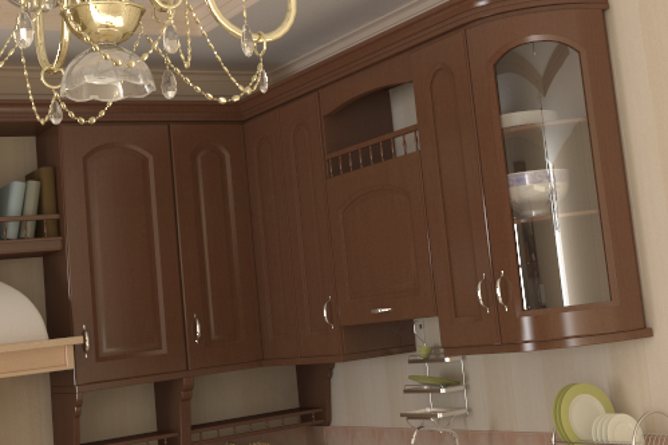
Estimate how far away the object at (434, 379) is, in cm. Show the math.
Endpoints: (408, 378), (459, 381)
Actual span ≈ 17.4 cm
Apparent span = sqrt((459 - 408)^2 + (381 - 378)^2) = 51 px
Focal length ≈ 1190 px
Distance = focal length * actual span / apparent span = 1190 * 17.4 / 51 = 406.0 cm
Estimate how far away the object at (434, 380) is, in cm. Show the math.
Endpoints: (408, 377), (460, 383)
Actual span ≈ 17.7 cm
Apparent span = sqrt((460 - 408)^2 + (383 - 377)^2) = 52 px
Distance = focal length * actual span / apparent span = 1190 * 17.7 / 52 = 405.1 cm
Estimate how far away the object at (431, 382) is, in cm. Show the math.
Endpoints: (408, 379), (461, 384)
Actual span ≈ 17.6 cm
Apparent span = sqrt((461 - 408)^2 + (384 - 379)^2) = 53 px
Distance = focal length * actual span / apparent span = 1190 * 17.6 / 53 = 395.2 cm
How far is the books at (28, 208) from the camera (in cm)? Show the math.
Endpoints: (33, 179), (26, 238)
Actual span ≈ 21.1 cm
Apparent span = sqrt((33 - 26)^2 + (238 - 179)^2) = 59 px
Distance = focal length * actual span / apparent span = 1190 * 21.1 / 59 = 425.6 cm
